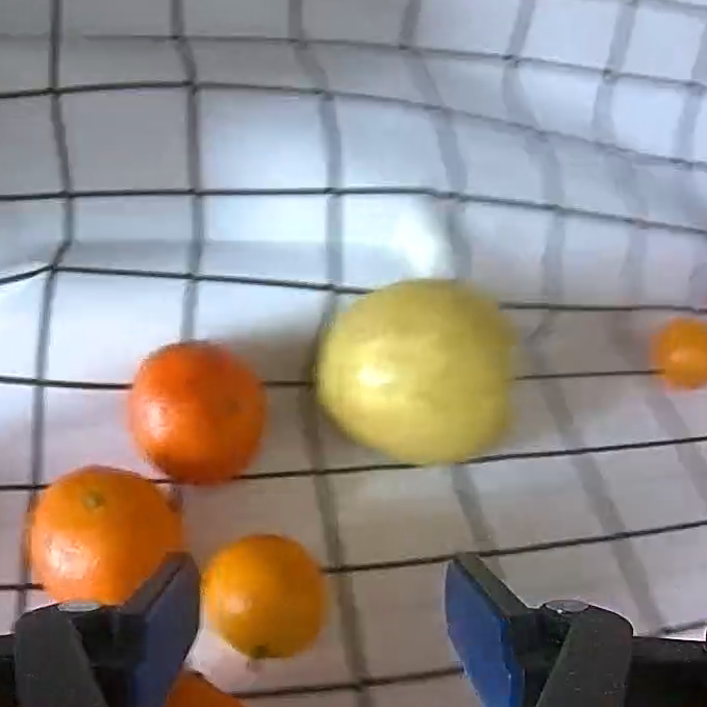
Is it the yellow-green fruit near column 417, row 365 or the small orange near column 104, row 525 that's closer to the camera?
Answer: the small orange
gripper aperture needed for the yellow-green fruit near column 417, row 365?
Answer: 0.061 m
